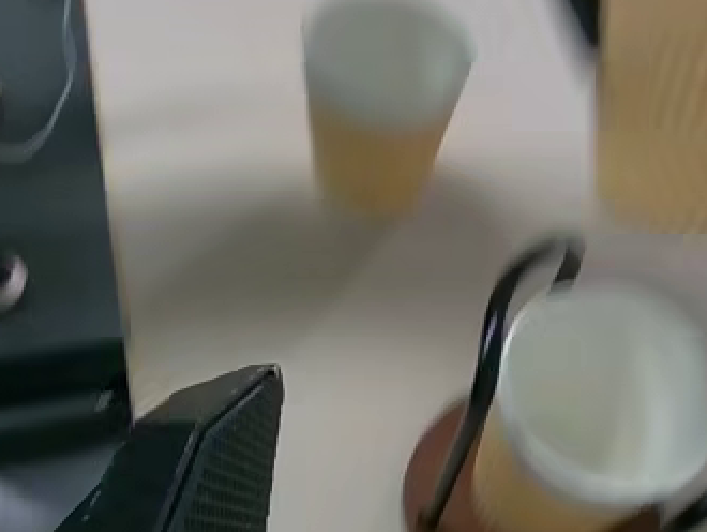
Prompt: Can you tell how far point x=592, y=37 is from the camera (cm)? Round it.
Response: Around 19 cm

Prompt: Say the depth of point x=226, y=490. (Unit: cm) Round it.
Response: Around 8 cm

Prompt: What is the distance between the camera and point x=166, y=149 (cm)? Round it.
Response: Around 41 cm

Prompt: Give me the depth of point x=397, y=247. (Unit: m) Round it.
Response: Around 0.39 m

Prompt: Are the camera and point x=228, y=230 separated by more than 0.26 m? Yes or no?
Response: Yes

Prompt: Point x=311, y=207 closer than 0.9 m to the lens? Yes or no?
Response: Yes

